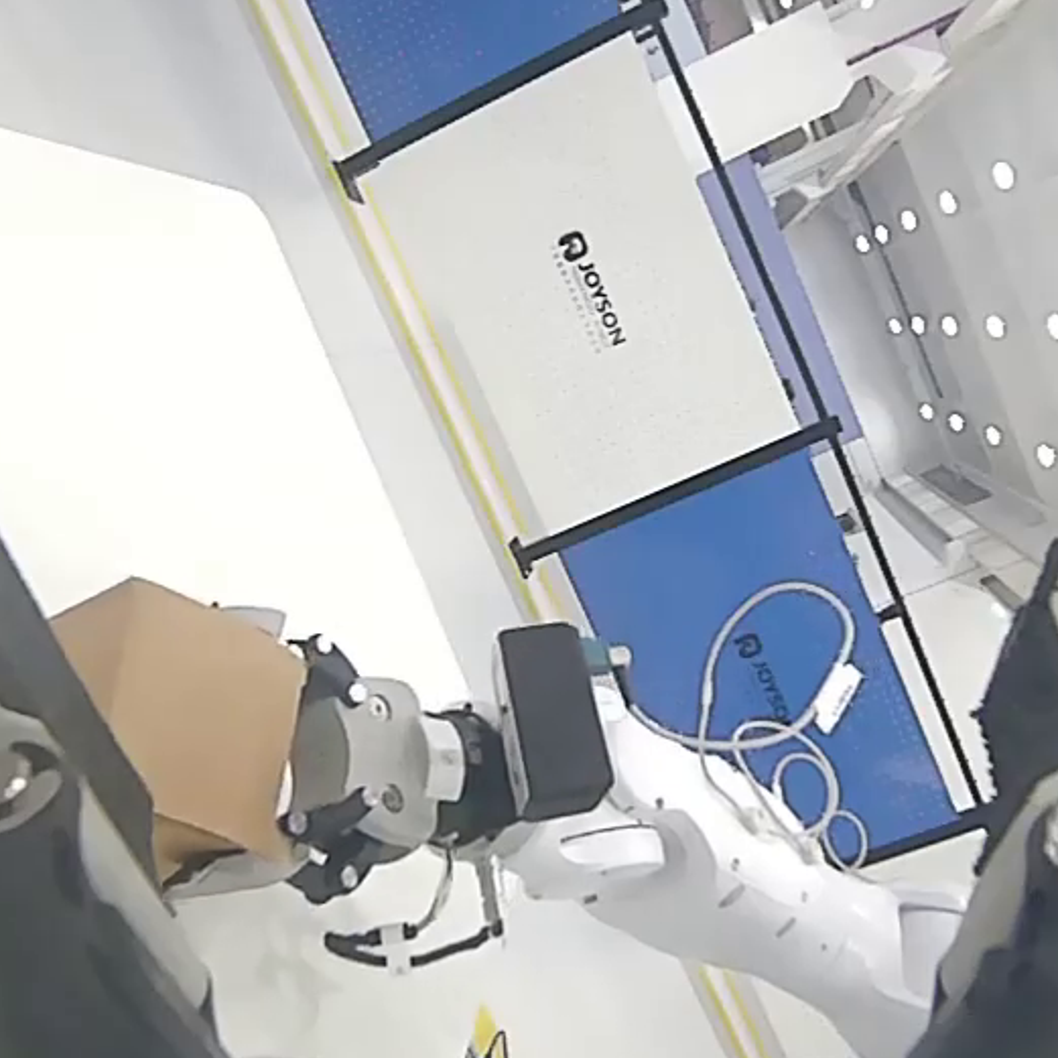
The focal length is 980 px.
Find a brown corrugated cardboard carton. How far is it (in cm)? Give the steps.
Pixel: (197, 693)
Opposite edges: (149, 582), (269, 862)
Apparent size = sqrt((269 - 149)^2 + (862 - 582)^2) = 305 px
Real size ≈ 10.4 cm
Depth = focal length * real size / apparent size = 980 * 10.4 / 305 = 33.4 cm
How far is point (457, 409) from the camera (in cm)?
331.4
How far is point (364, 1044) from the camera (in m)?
0.505
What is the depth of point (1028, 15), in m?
5.458
